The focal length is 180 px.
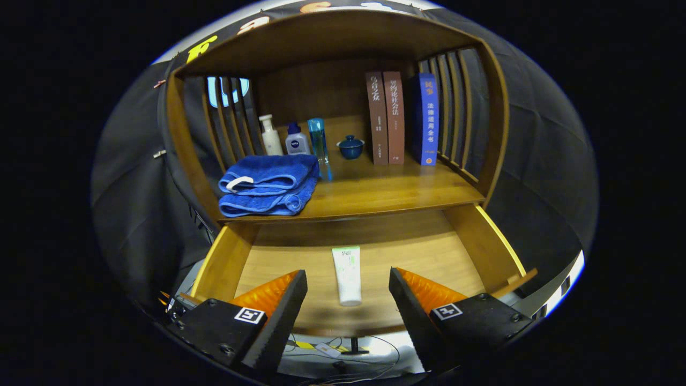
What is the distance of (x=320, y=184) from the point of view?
0.360 meters

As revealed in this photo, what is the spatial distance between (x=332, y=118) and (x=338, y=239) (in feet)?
1.316

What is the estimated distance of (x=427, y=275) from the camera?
0.267 m

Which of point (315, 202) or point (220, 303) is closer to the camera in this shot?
point (220, 303)

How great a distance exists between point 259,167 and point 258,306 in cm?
31.5

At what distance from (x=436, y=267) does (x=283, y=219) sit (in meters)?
0.291

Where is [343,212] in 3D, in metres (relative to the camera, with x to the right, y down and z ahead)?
(-0.006, 0.022, 0.270)

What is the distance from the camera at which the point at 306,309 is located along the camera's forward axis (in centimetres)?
24.1

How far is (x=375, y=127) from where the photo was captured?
1.175 feet

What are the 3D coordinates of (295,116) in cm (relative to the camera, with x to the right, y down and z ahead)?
(-16.3, -29.8, 47.2)

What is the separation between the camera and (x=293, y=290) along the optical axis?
10.3 centimetres

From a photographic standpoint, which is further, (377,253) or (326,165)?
(326,165)

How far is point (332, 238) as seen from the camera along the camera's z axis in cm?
37.2

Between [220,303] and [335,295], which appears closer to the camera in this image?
[220,303]

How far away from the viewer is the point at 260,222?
0.276 meters

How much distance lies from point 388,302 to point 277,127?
0.604 m

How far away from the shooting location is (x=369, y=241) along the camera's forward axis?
1.166 ft
